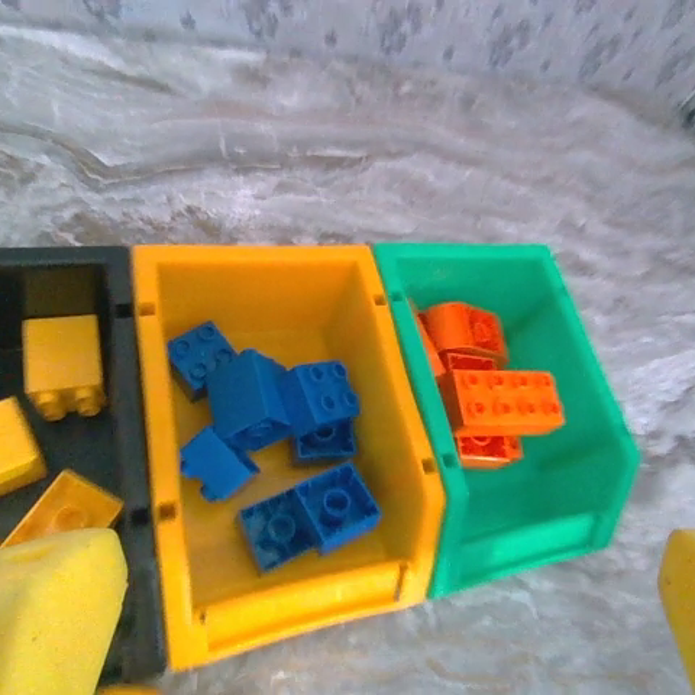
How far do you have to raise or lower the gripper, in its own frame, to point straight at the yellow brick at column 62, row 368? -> Down by 5.3 cm.
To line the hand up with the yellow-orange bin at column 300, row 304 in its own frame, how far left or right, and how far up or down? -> Left by 5.2 cm; down by 4.6 cm.
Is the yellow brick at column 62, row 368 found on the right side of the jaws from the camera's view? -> Nope.
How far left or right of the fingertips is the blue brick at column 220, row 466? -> Left by 8.1 cm.
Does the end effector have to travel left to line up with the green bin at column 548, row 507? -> Nope.
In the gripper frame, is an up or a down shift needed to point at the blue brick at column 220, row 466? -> Down.
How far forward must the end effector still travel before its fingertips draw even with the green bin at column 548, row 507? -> Roughly 21.2 cm.
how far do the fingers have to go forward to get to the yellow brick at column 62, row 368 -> Roughly 16.8 cm.
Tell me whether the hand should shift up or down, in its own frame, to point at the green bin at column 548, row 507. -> Down.
